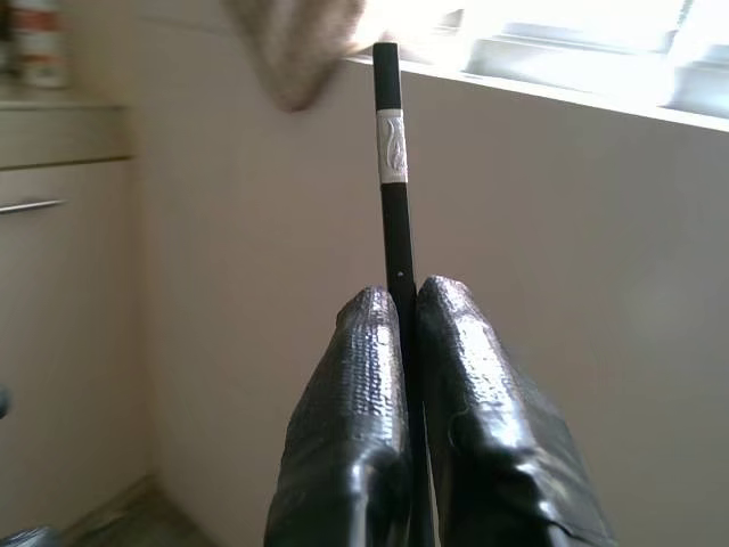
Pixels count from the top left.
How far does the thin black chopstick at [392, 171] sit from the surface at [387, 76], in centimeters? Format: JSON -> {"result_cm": 2.6}
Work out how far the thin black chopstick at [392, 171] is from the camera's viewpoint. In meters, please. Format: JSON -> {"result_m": 0.106}
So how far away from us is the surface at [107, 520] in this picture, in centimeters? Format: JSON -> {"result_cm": 88.4}
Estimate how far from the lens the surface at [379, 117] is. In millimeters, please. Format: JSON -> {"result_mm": 110}
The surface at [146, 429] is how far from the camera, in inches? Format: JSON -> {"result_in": 35.0}
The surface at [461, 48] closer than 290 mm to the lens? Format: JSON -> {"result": false}
